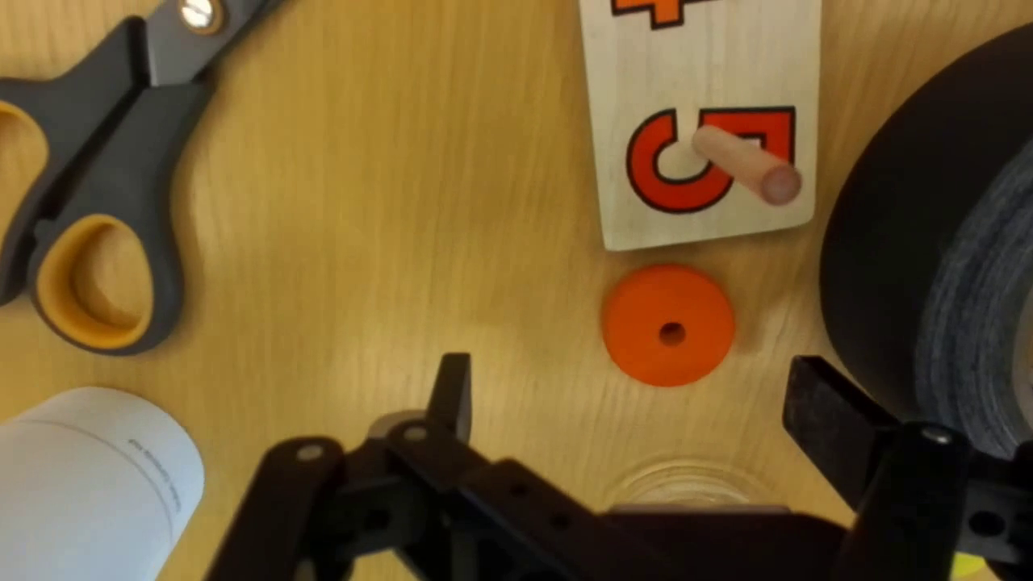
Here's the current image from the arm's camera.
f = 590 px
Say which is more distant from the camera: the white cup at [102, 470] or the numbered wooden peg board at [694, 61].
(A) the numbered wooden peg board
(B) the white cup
(B)
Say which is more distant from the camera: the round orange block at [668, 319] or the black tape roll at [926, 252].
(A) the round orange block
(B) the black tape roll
(A)
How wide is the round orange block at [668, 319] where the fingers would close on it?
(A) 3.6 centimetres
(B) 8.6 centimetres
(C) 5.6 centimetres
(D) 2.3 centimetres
(A)
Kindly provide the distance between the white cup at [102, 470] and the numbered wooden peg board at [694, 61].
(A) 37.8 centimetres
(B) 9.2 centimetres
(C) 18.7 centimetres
(C)
